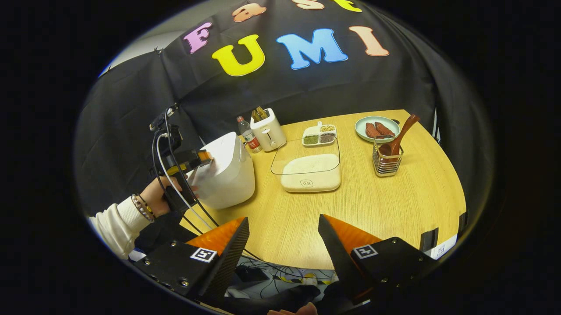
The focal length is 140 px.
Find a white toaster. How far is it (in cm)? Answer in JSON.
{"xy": [265, 128], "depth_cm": 56.2}
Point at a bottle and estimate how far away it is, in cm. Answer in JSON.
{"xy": [246, 132], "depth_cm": 60.8}
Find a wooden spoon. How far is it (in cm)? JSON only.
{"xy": [388, 148], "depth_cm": 28.8}
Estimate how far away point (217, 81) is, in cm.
69.8
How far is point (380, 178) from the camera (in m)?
0.332
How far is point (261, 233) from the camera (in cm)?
33.9
